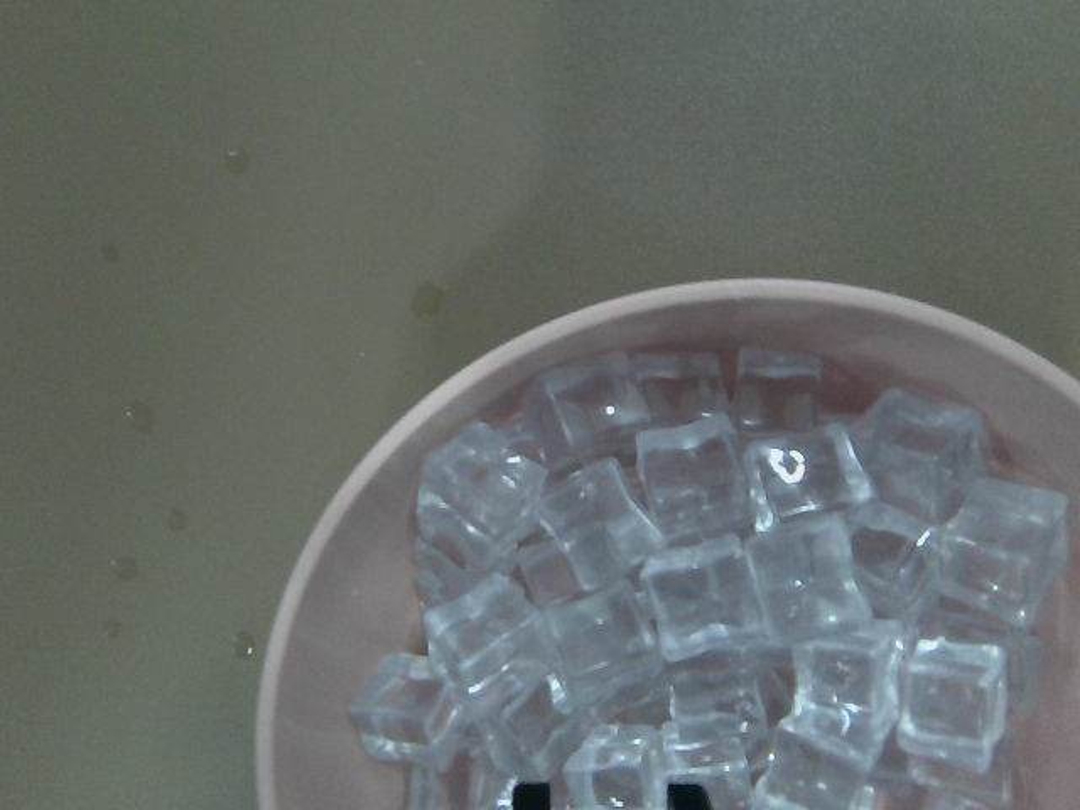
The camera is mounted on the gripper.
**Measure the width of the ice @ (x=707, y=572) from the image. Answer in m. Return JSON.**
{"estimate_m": 0.025}

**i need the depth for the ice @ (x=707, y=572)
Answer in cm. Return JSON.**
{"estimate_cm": 19.1}

